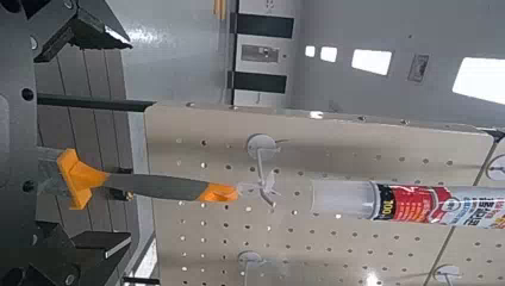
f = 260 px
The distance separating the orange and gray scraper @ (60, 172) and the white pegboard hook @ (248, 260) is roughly 0.26m.
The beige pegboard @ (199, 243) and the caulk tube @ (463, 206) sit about 0.30m from each other.
